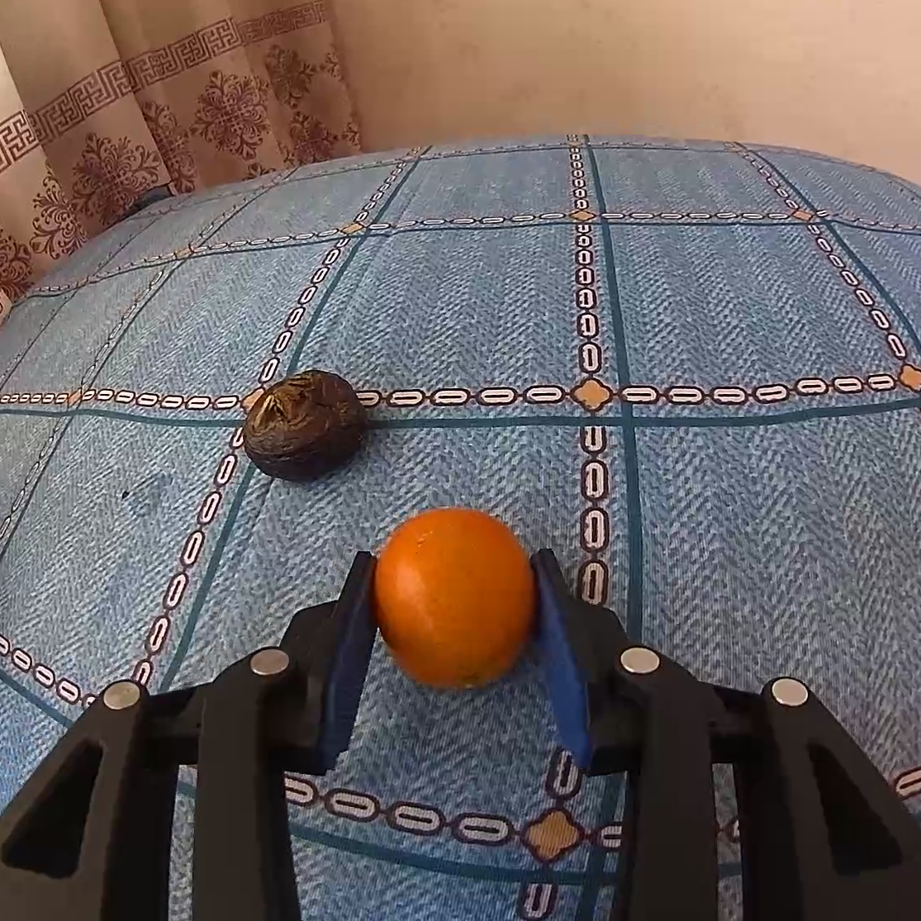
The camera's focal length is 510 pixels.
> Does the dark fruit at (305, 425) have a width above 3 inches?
no
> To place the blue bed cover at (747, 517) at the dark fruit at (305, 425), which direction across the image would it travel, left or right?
left
